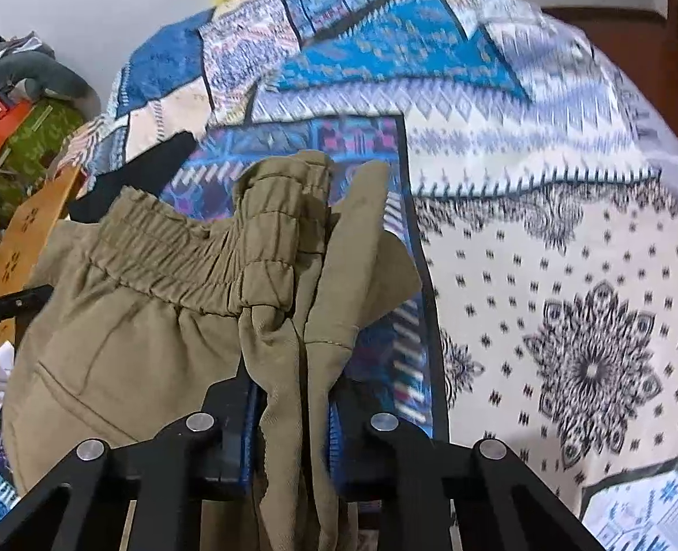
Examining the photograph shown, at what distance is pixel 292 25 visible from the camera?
1.538 ft

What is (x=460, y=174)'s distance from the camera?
25.6 centimetres

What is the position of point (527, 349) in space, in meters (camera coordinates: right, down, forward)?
(0.105, 0.040, 0.175)

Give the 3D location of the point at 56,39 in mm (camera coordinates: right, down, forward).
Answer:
(-1183, -1049, 924)

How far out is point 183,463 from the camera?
0.198ft

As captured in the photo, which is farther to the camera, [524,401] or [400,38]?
[400,38]

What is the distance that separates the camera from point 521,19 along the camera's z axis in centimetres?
27.5

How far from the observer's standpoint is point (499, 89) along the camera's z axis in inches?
10.85

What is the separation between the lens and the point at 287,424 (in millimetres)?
85

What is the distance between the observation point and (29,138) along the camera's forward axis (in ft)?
3.185

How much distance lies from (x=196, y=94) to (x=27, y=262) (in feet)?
1.557

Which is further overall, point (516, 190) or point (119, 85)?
point (119, 85)

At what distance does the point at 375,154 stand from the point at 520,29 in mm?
230

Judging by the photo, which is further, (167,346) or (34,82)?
(34,82)

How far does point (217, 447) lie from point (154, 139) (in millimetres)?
572

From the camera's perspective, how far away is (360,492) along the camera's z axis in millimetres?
67

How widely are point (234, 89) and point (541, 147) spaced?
44.3cm

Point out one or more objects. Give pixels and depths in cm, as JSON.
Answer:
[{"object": "elastic waistband", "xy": [182, 255], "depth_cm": 17.8}, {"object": "bedspread", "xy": [585, 290], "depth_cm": 18.4}, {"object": "pants", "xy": [158, 348], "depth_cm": 14.7}]
